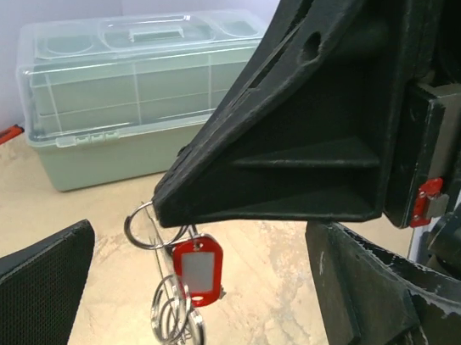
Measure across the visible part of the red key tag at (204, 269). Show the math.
Physical size ≈ 1.8 cm
Edges: (181, 278), (222, 263)
Size in the image = √((222 - 181)² + (278 - 263)²) = 44 px
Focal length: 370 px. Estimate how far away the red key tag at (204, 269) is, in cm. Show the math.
Depth = focal length · physical size / size in the image = 370 · 1.8 / 44 = 15.1 cm
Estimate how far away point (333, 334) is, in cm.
11.7
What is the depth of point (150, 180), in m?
0.615
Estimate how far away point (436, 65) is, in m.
0.101
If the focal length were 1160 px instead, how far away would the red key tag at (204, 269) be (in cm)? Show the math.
Depth = focal length · physical size / size in the image = 1160 · 1.8 / 44 = 47.5 cm
